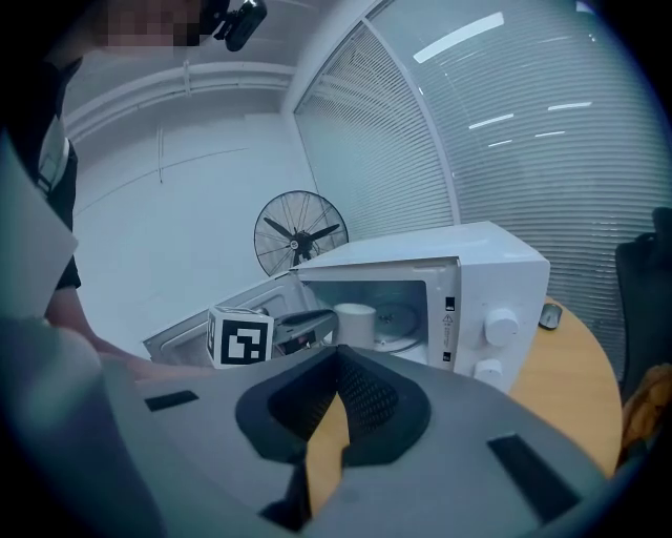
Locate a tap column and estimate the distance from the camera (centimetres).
Tap column not found.
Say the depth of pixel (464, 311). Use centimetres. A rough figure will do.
15
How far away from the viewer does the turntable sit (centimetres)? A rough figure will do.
40
